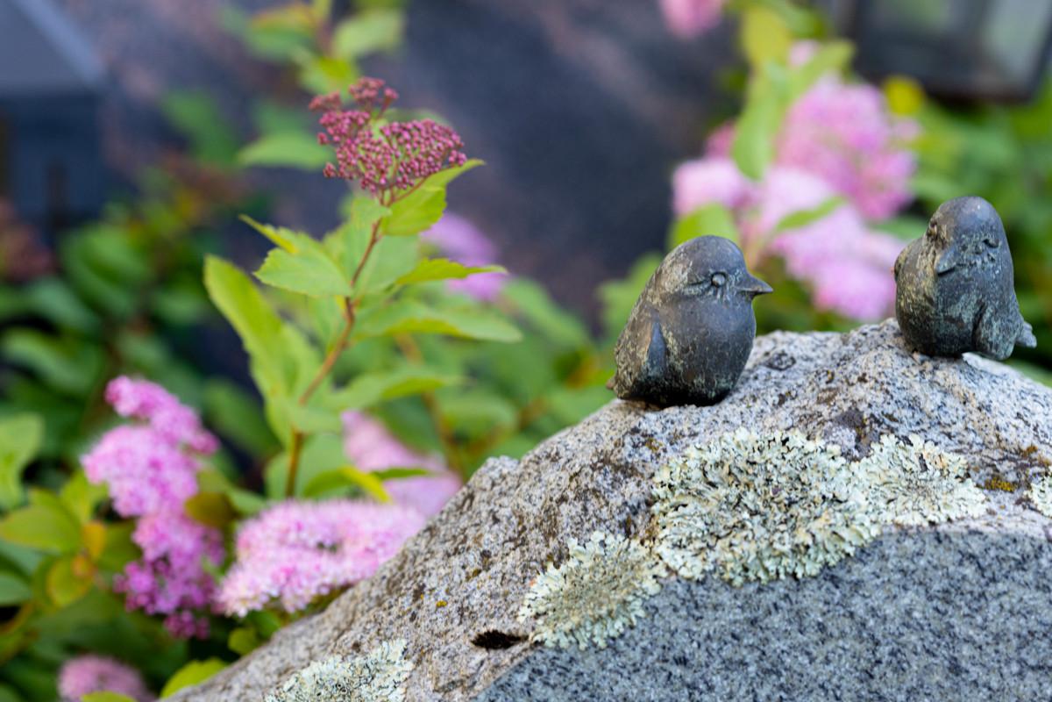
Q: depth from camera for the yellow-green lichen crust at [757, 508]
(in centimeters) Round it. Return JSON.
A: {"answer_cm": 42}
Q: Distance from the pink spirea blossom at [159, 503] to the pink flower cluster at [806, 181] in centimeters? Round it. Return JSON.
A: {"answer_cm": 37}
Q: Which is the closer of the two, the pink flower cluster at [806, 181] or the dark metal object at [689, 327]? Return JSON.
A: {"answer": "dark metal object"}
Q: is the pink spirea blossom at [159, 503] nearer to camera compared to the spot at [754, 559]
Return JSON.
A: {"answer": false}
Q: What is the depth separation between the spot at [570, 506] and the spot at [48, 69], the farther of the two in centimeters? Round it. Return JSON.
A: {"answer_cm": 48}
